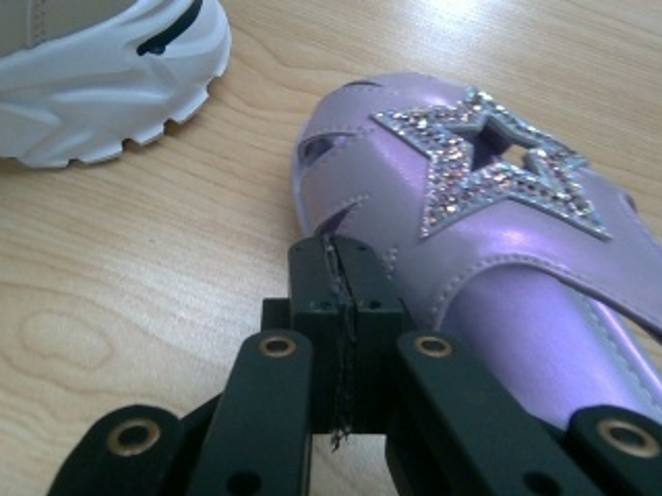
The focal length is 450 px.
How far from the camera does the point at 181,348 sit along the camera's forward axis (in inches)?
4.46

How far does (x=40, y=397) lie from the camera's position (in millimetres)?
102

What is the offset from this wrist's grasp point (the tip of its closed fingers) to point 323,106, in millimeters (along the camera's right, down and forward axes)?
(0, -45, 2)

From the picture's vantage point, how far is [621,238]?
0.087m

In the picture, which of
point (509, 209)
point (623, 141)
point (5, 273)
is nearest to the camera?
point (509, 209)

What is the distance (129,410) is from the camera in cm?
5.8

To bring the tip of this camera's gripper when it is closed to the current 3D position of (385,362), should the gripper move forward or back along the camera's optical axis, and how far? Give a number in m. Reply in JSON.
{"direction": "back", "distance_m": 0.035}

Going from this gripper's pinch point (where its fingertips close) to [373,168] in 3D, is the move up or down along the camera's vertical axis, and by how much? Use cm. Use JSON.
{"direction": "up", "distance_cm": 2.5}

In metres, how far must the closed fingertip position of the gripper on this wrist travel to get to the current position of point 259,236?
0.030

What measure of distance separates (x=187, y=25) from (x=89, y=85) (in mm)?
34

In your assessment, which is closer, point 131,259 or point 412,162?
point 412,162

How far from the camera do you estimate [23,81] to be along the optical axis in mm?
105

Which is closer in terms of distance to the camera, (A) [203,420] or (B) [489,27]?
(A) [203,420]

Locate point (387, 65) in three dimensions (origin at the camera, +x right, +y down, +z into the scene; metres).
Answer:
(0.022, -0.072, 0.179)

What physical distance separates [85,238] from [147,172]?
2.8 cm

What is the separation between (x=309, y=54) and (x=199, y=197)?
78 millimetres

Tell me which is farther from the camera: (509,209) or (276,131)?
(276,131)

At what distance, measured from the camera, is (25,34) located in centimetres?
9.8

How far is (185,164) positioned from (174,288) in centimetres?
4.3

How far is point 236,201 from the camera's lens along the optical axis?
137mm

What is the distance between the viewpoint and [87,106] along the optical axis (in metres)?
0.118

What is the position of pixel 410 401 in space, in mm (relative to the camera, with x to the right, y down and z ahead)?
(12, 23, 67)

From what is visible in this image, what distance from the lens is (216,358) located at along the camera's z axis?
0.114m

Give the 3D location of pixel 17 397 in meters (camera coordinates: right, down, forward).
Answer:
(-0.075, 0.036, 0.101)

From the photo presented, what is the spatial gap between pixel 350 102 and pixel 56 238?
89 millimetres

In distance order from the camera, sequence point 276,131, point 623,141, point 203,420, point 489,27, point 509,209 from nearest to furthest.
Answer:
point 203,420, point 509,209, point 276,131, point 623,141, point 489,27
